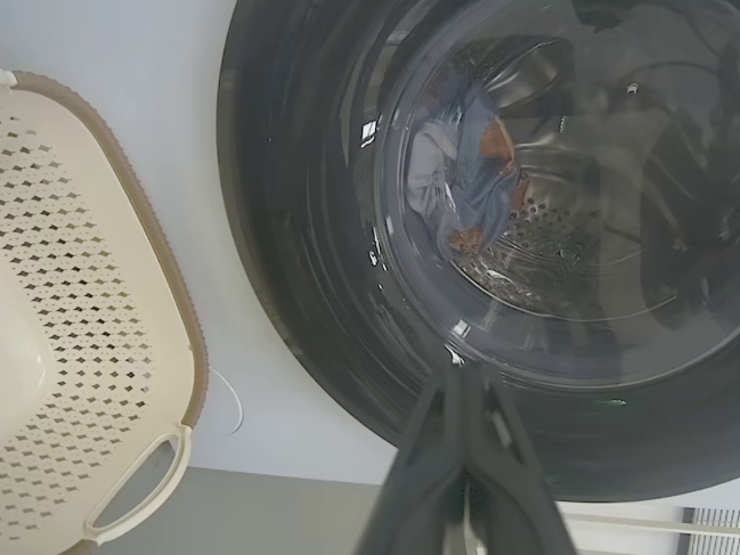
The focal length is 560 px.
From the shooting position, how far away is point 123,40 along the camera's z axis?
16.73 inches

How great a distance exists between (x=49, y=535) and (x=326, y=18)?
38.4 cm

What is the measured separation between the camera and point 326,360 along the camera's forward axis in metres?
0.442

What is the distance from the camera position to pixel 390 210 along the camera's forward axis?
43.9cm

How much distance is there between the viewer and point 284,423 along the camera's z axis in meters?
0.567

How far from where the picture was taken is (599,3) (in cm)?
33.3

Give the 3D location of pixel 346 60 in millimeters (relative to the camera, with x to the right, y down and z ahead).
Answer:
(-13, -133, 351)

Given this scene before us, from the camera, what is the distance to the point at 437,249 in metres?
0.491

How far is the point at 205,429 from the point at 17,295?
0.680 ft

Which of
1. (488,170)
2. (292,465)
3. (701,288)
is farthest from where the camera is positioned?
(292,465)

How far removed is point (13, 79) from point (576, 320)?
0.416 metres

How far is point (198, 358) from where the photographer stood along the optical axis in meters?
0.515

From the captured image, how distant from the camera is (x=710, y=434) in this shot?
36.9cm

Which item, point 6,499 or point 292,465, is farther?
point 292,465

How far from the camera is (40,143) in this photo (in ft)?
1.430

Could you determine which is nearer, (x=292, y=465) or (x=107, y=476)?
(x=107, y=476)

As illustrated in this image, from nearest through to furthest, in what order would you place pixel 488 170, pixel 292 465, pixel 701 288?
pixel 701 288 < pixel 488 170 < pixel 292 465

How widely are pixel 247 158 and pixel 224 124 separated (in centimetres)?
2.6

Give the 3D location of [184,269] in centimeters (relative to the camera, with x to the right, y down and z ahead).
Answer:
(-15.2, -0.6, 51.0)

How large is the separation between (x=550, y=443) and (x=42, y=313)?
0.441 metres

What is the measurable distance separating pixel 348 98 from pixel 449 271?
0.186 metres

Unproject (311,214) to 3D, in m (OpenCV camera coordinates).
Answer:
(-0.037, -0.043, 0.397)

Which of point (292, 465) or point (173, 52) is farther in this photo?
point (292, 465)
